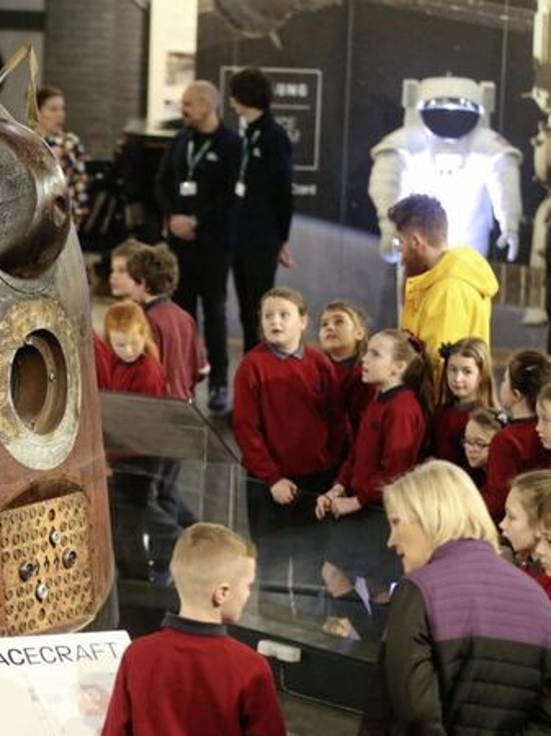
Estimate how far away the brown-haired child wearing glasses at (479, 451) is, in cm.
787.9
